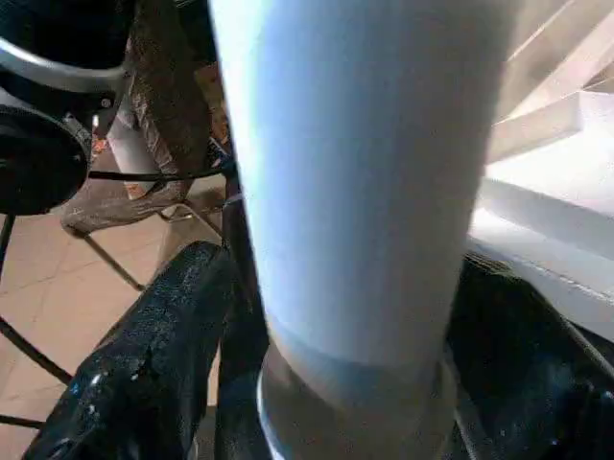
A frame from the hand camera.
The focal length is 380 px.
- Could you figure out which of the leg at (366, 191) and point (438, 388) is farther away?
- point (438, 388)
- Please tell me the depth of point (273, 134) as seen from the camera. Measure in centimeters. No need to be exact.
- 5 cm
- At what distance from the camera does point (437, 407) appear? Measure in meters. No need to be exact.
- 0.08 m
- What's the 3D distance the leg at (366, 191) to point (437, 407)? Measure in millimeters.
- 54 mm
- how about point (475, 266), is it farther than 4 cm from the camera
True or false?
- true
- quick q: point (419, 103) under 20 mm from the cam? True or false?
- false
